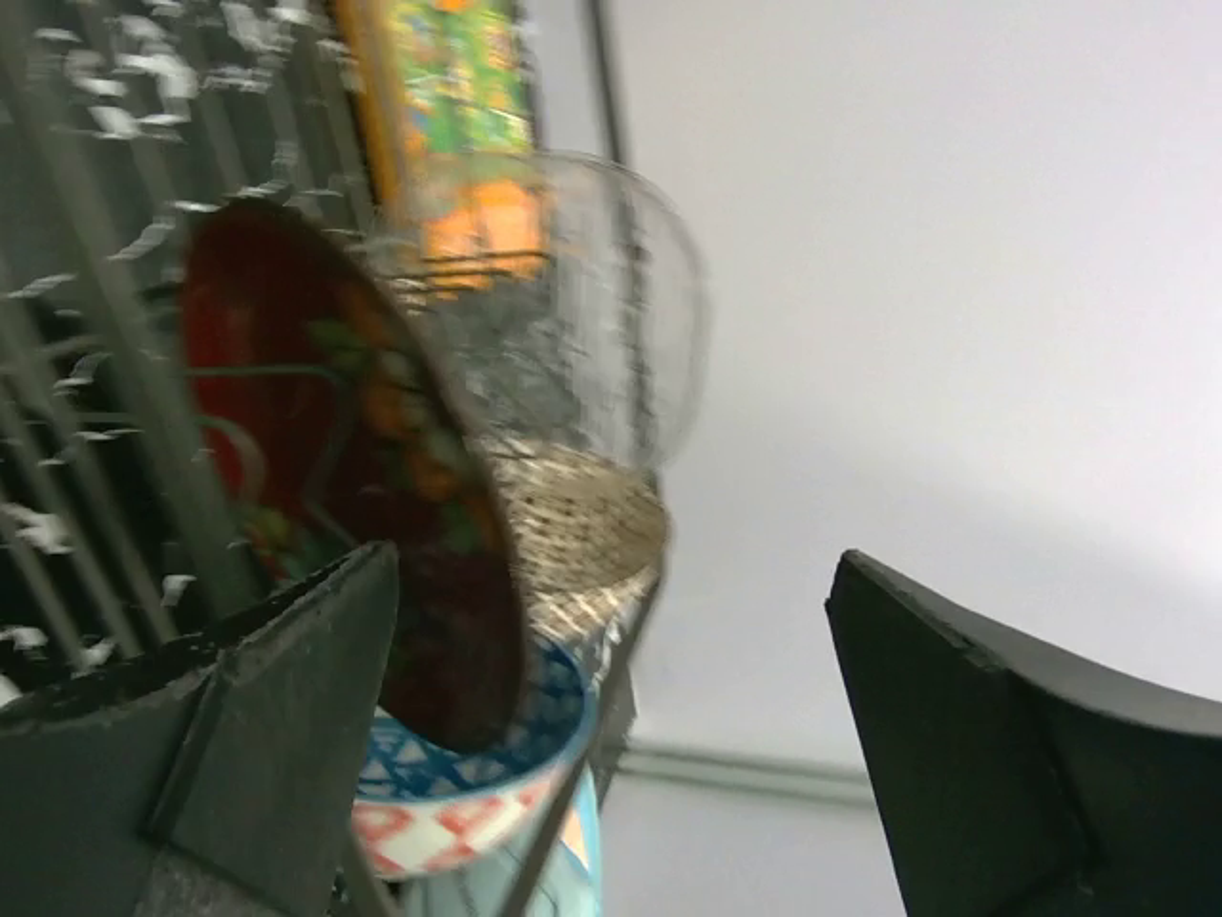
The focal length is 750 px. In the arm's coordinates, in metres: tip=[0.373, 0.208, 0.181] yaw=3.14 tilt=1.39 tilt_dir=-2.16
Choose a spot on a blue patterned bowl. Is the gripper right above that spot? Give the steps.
Blue patterned bowl: at (434, 807)
Where the gripper would land: (27, 559)
Error right in the image ≈ 0.028 m
Error up in the image ≈ -0.063 m
Image right, in the arm's axes = (cos(yaw), sin(yaw)) = (cos(3.14), sin(3.14)) = (-1.000, 0.002)
Image up, in the arm's axes = (-sin(yaw), cos(yaw)) = (-0.002, -1.000)
Move = error right × image right + error up × image up = 0.028 × (-1.000, 0.002) + (-0.063) × (-0.002, -1.000) = (-0.028, 0.063) m
New position = tip + move = (0.373, 0.208) + (-0.028, 0.063) = (0.345, 0.271) m
Distance to move = √((-0.028)² + 0.063²) = 0.069 m
Lined up (within 0.02 m)? 0.069 ≥ 0.02, so no
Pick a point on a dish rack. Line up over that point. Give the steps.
Dish rack: at (149, 109)
Where the gripper would land: (27, 559)
Error right in the image ≈ 0.025 m
Error up in the image ≈ 0.142 m
Image right, in the arm's axes = (cos(yaw), sin(yaw)) = (cos(3.14), sin(3.14)) = (-1.000, 0.002)
Image up, in the arm's axes = (-sin(yaw), cos(yaw)) = (-0.002, -1.000)
Move = error right × image right + error up × image up = 0.025 × (-1.000, 0.002) + 0.142 × (-0.002, -1.000) = (-0.025, -0.142) m
New position = tip + move = (0.373, 0.208) + (-0.025, -0.142) = (0.348, 0.066) m
Distance to move = √((-0.025)² + (-0.142)²) = 0.144 m
Lined up already (within 0.02 m)? 0.144 ≥ 0.02, so no
